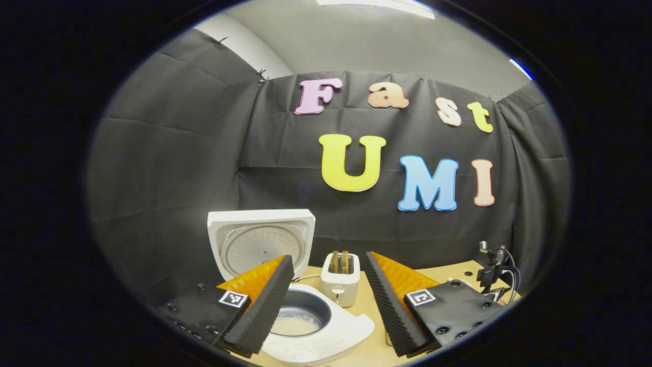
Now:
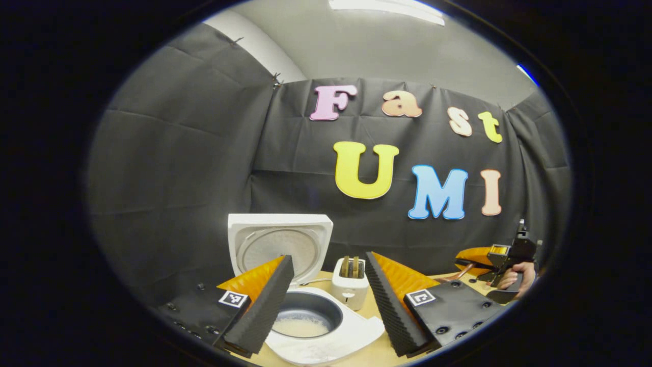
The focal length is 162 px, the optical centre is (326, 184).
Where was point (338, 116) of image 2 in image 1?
[323, 110]
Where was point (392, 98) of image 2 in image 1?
[378, 89]
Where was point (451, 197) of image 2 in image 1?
[441, 188]
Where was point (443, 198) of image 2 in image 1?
[433, 188]
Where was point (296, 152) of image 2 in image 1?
[282, 147]
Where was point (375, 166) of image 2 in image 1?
[362, 158]
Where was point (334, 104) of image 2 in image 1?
[319, 97]
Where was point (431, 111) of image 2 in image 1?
[419, 101]
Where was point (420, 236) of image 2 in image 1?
[412, 228]
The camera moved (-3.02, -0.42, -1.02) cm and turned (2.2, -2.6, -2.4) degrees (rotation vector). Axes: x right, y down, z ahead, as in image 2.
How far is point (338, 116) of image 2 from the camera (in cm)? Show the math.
Match in image 1: (323, 110)
Lens distortion: too large to triangulate
Depth by eye ≈ 93.4 cm
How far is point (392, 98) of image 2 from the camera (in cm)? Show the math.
Match in image 1: (378, 89)
Lens distortion: too large to triangulate
Depth by eye ≈ 85.7 cm
